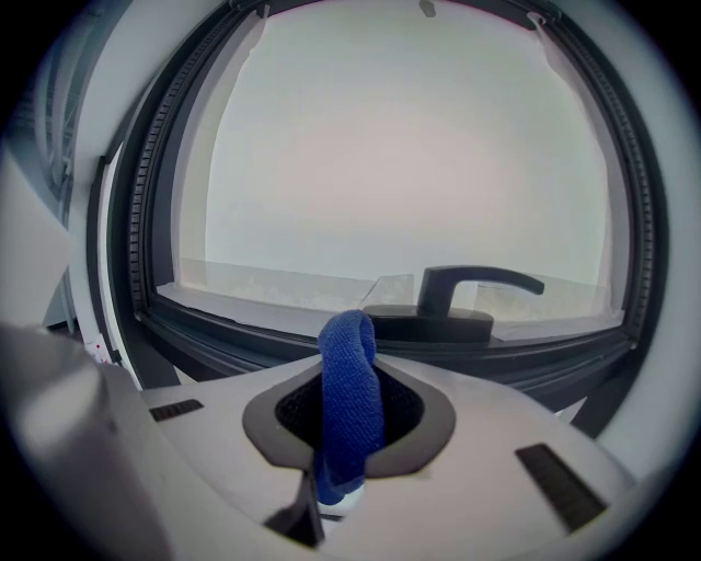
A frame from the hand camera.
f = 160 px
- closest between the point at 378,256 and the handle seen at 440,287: The handle seen at 440,287.
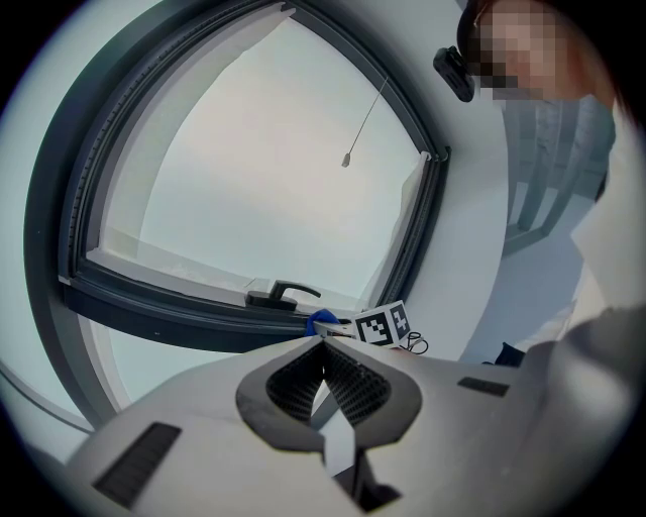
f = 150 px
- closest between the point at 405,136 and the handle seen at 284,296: The handle seen at 284,296.
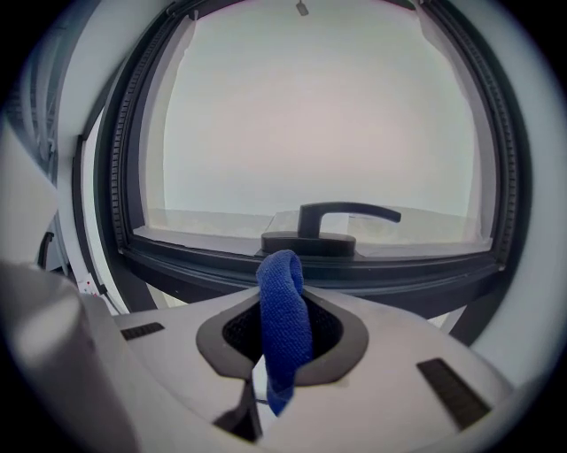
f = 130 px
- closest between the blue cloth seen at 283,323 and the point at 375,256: The blue cloth seen at 283,323.
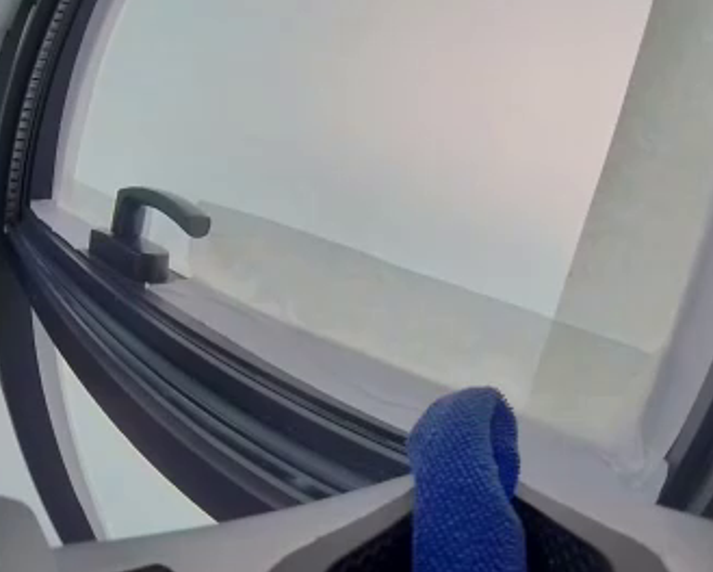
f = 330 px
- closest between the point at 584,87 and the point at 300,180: The point at 584,87.
